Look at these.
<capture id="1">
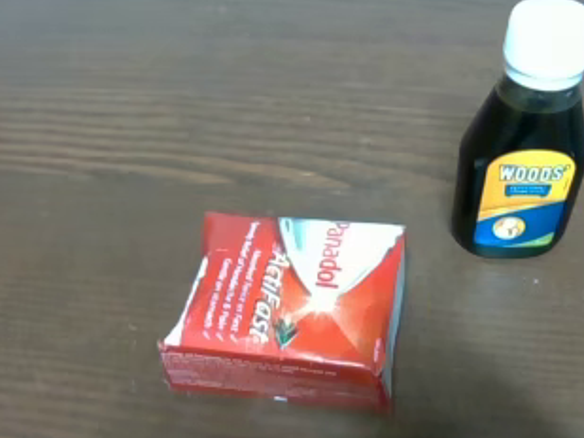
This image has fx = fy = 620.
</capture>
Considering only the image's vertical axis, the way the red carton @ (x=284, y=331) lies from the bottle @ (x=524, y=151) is down.
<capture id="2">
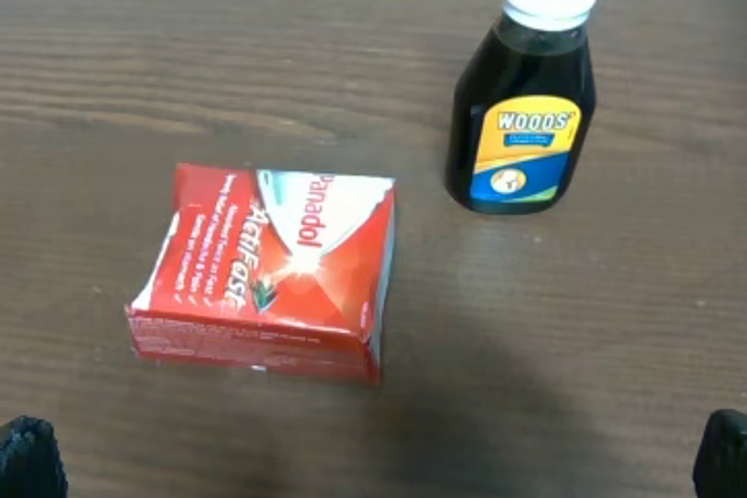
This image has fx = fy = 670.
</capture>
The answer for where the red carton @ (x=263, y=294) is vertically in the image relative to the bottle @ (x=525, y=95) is down.
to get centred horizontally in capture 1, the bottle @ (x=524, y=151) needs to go left.
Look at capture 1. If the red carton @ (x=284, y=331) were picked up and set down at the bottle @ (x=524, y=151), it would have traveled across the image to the right.
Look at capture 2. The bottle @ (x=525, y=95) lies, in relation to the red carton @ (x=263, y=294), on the right side of it in the image.
